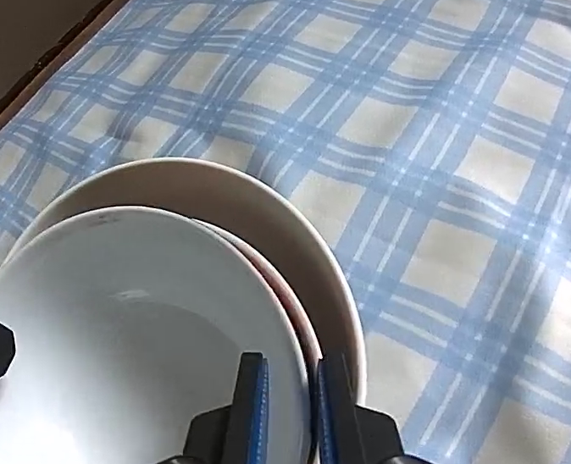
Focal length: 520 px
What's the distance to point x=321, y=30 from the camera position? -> 11.0 inches from the camera.
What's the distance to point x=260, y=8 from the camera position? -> 12.0 inches from the camera.
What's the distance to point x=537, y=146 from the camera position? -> 8.2 inches from the camera.
